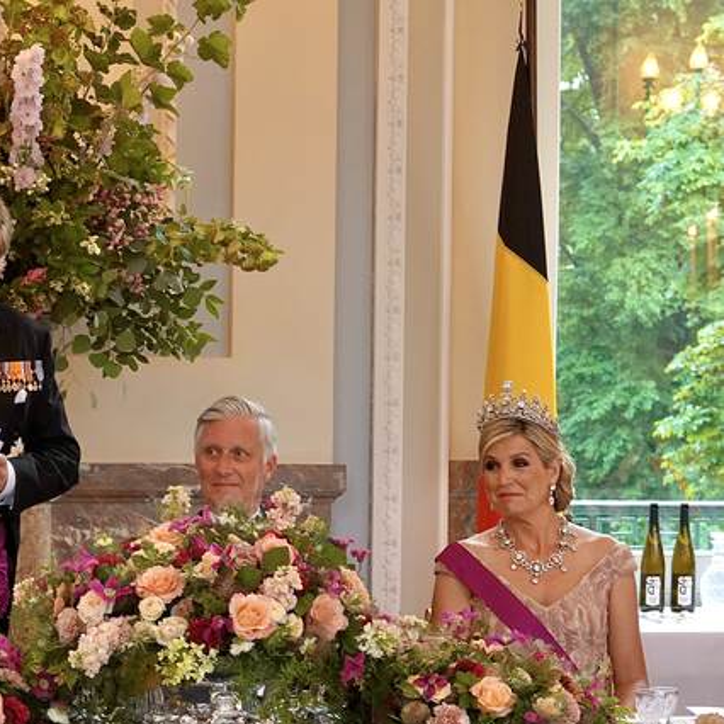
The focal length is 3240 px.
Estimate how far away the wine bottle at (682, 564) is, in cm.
952.4
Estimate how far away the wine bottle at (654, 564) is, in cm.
970.0
